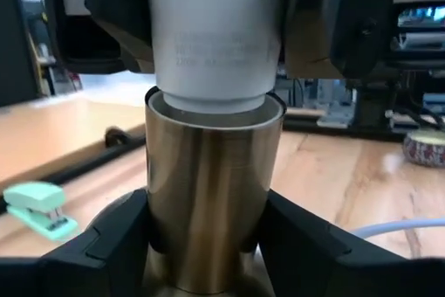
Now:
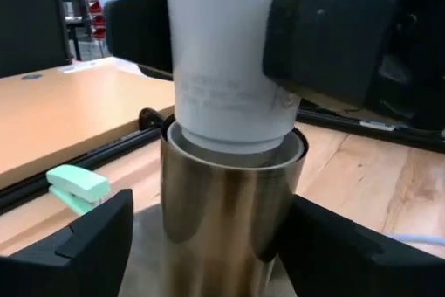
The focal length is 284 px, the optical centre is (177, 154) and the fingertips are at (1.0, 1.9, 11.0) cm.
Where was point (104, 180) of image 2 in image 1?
[59, 191]
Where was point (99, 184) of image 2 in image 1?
[53, 194]
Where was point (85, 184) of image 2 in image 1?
[41, 196]
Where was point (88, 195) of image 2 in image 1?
[43, 206]
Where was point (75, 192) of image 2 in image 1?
[33, 206]
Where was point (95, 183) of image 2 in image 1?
[49, 194]
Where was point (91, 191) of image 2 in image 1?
[45, 201]
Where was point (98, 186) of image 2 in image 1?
[52, 196]
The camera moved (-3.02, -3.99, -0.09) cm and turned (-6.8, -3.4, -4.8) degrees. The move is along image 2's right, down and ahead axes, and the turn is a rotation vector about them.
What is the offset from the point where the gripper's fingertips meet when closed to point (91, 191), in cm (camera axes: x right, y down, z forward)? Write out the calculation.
Match in image 1: (45, 201)
Lens distortion: small
Without the rotation = (45, 201) rotated by (6.8, 3.4, 4.8) degrees = (64, 156)
Disparity in y = 156 - 191 = -35 px
Pixels from centre = 156 - 154 = 2 px
Depth = (focal length * move down - pixels from centre * move ahead) / disparity = (284 * (-3.99) - 2 * (-0.09)) / (-35) = (-1133.16 - (-0.18)) / (-35) = -1132.98 / (-35) = 32.4 cm
Right of the camera = (x - centre x) * depth / focal length = (91 - 177) * 32.4 / 284 = -9.8 cm
Down from the camera = (y - centre y) * depth / focal length = (191 - 154) * 32.4 / 284 = 4.2 cm
From the fingertips = (right, down, depth) - fingertips = (-9.8, 4.2, 32.4) - (1.0, 1.9, 11.0) = (-10.8, 2.3, 21.4) cm
Between the fingers? no
